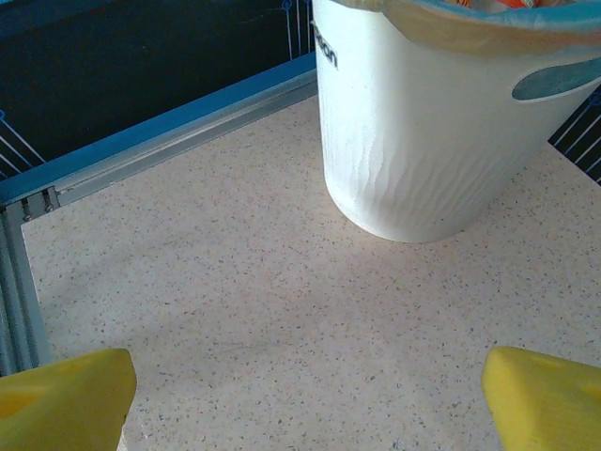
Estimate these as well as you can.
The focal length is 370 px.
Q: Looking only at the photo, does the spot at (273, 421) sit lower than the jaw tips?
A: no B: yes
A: B: yes
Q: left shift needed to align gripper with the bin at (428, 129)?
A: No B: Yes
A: A: No
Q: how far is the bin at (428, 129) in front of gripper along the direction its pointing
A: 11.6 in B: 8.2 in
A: B: 8.2 in
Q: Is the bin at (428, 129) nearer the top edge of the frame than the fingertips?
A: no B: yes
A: B: yes
